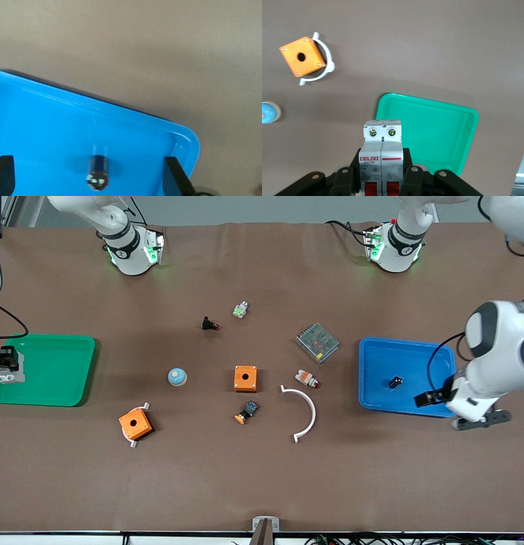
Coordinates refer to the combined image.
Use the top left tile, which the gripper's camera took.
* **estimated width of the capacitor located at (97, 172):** 27 mm
